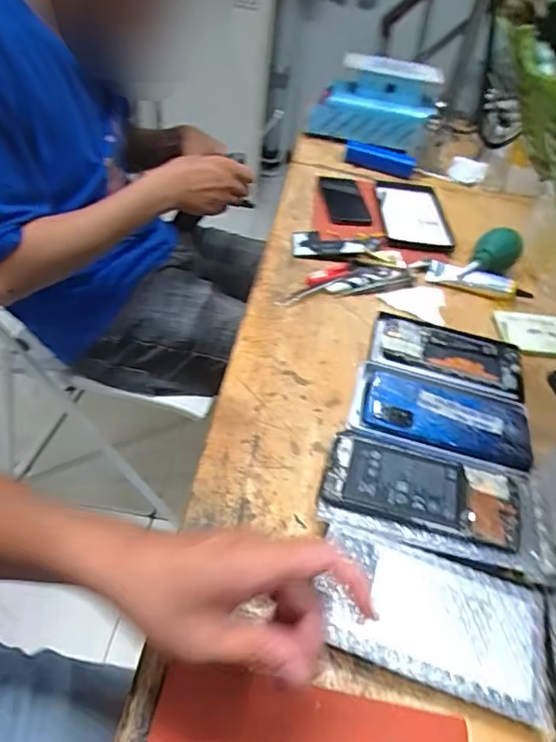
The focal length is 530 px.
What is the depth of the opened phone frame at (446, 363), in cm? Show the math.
Opposite edges: (371, 334), (523, 377)
Actual span ≈ 18.2 cm
Apparent span = √((523 − 371)² + (377 − 334)²) = 158 px
Depth = focal length × actual span / apparent span = 530 × 18.2 / 158 = 61.1 cm
